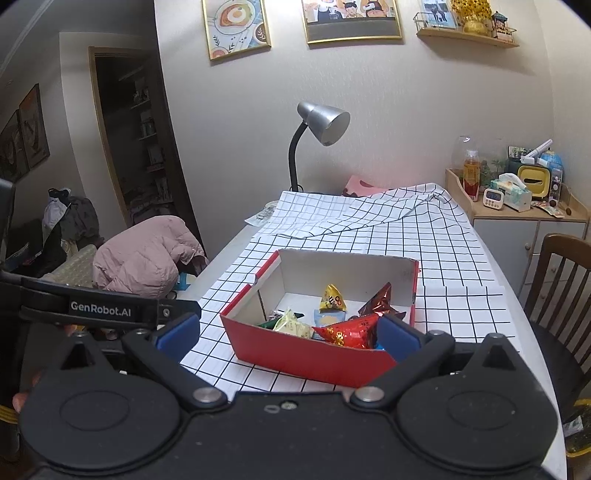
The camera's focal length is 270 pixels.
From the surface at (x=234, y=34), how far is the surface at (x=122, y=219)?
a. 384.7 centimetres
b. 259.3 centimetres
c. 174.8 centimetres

c.

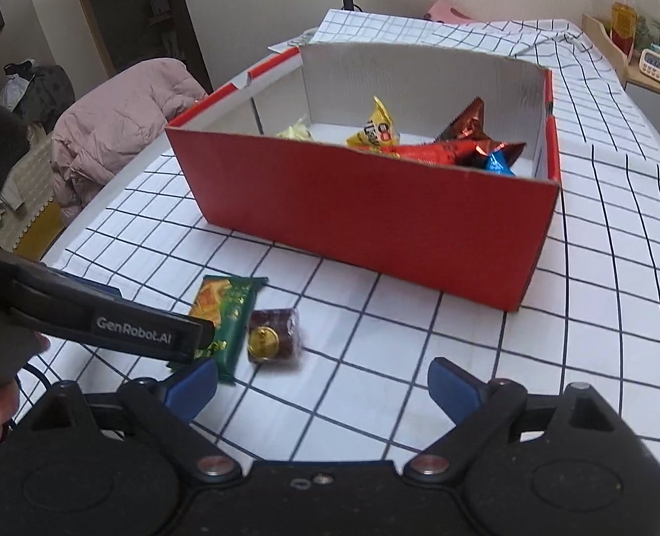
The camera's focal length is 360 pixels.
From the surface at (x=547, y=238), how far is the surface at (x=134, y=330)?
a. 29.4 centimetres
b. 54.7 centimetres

a.

